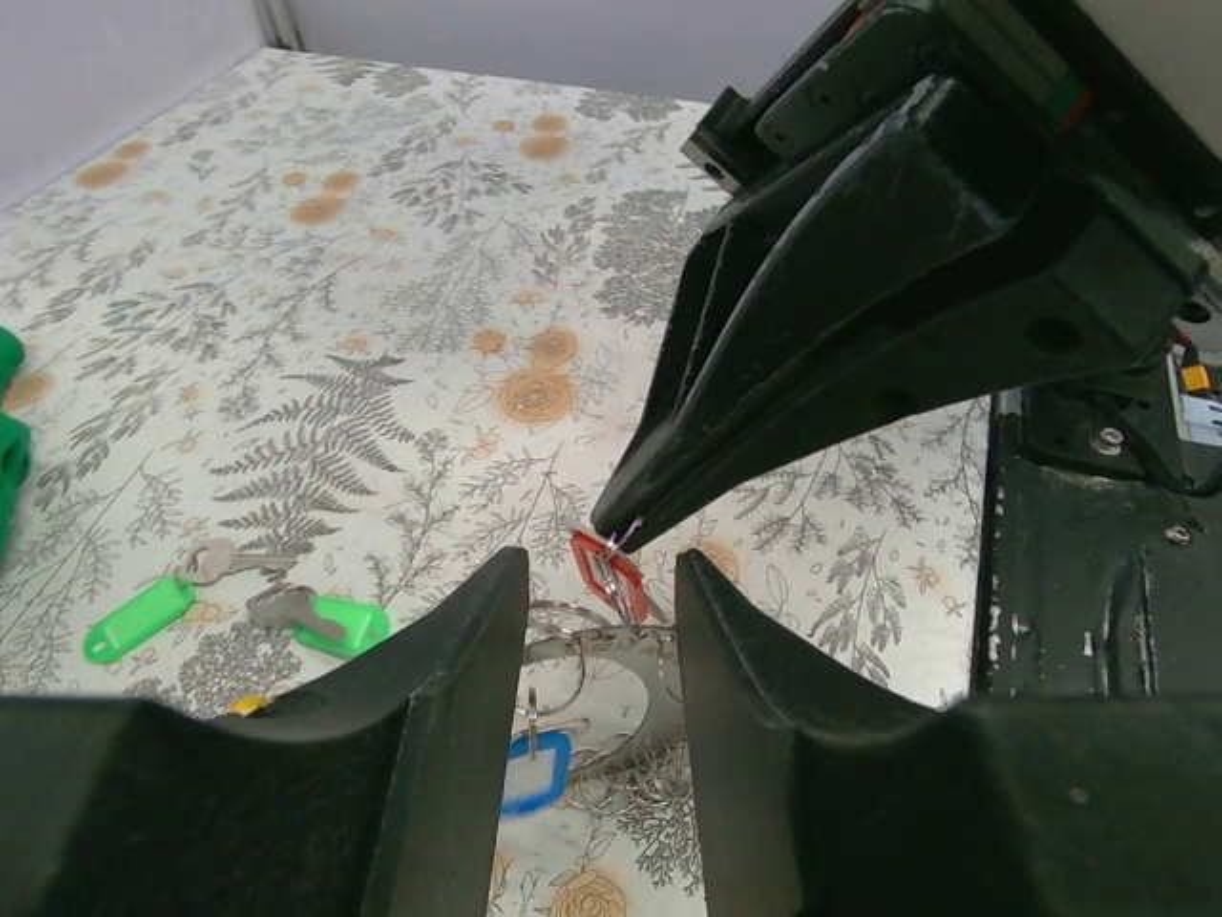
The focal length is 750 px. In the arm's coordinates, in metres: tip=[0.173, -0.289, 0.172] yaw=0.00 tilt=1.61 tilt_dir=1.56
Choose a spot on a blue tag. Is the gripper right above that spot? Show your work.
Blue tag: pixel (537, 782)
Spot straight below the gripper: (616, 815)
Error right in the image ≈ -0.028 m
Error up in the image ≈ 0.011 m
Image right, in the arm's axes = (cos(yaw), sin(yaw)) = (cos(0.00), sin(0.00)) = (1.000, 0.000)
Image up, in the arm's axes = (-sin(yaw), cos(yaw)) = (0.000, 1.000)
Move = error right * image right + error up * image up = -0.028 * (1.000, 0.000) + 0.011 * (0.000, 1.000) = (-0.028, 0.011) m
Goal = tip + move = (0.173, -0.289) + (-0.028, 0.011) = (0.145, -0.278) m
Distance to move = sqrt((-0.028)^2 + 0.011^2) = 0.030 m
Lined up (within 0.02 m)? 0.030 >= 0.02, so no
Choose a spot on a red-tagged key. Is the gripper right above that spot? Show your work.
Red-tagged key: pixel (613, 577)
Spot straight below the gripper: (616, 815)
Error right in the image ≈ 0.003 m
Error up in the image ≈ 0.018 m
Image right, in the arm's axes = (cos(yaw), sin(yaw)) = (cos(0.00), sin(0.00)) = (1.000, 0.000)
Image up, in the arm's axes = (-sin(yaw), cos(yaw)) = (0.000, 1.000)
Move = error right * image right + error up * image up = 0.003 * (1.000, 0.000) + 0.018 * (0.000, 1.000) = (0.003, 0.018) m
Goal = tip + move = (0.173, -0.289) + (0.003, 0.018) = (0.176, -0.271) m
Distance to move = sqrt(0.003^2 + 0.018^2) = 0.018 m
Lined up (within 0.02 m)? 0.018 < 0.02, so yes
